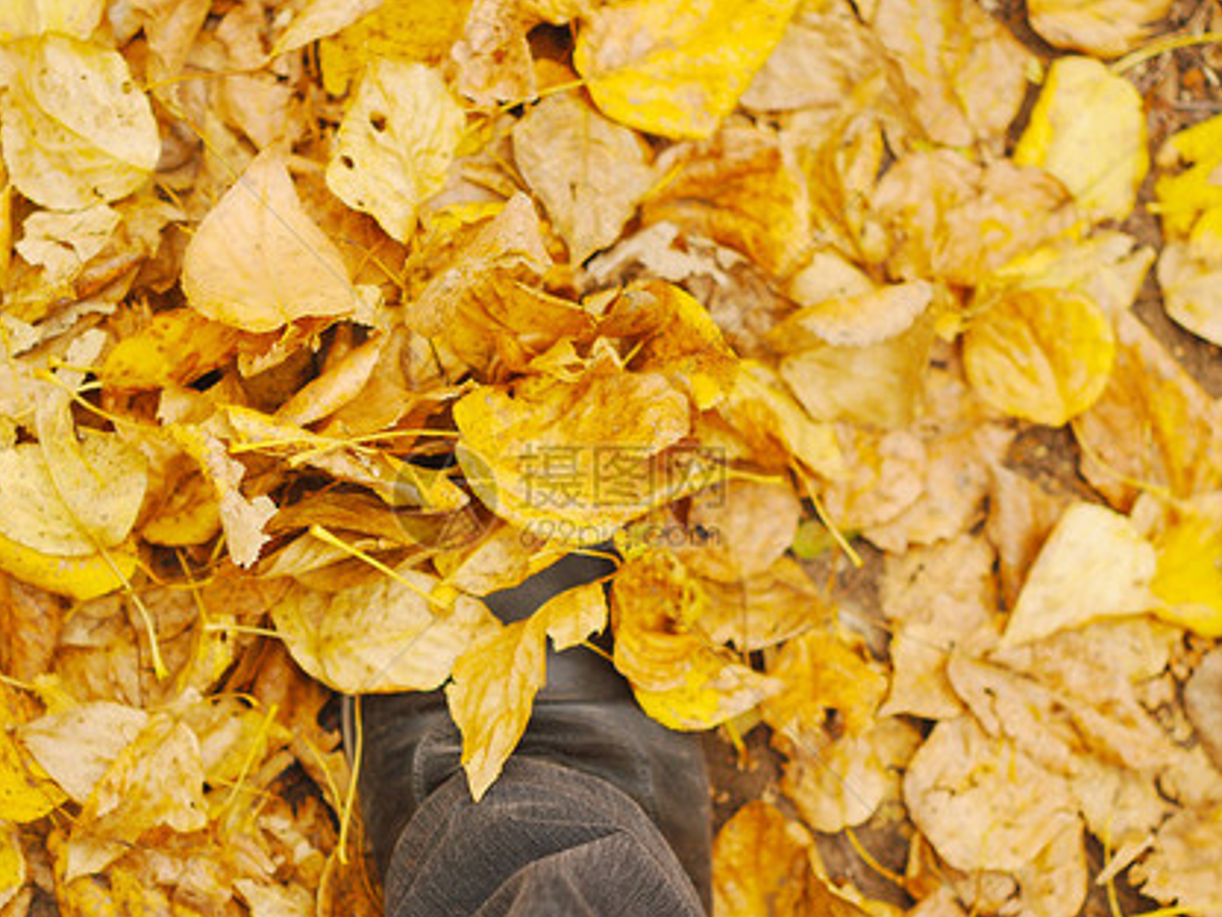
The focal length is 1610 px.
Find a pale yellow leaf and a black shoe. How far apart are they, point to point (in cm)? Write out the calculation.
Pale yellow leaf: pixel (265, 257), depth: about 43.4 cm
Black shoe: pixel (553, 733), depth: about 47.3 cm
Gap in the image plane: about 15.5 cm
Depth gap = 47.3 - 43.4 = 3.9 cm
Straight-line distance = sqrt(gap in the image plane^2 + depth gap^2) = sqrt(15.5^2 + 3.9^2) = 16.0 cm
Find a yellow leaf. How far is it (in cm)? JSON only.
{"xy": [688, 48], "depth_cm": 48.4}
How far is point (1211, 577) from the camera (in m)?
0.52
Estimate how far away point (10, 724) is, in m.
0.46
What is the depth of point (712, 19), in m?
0.48
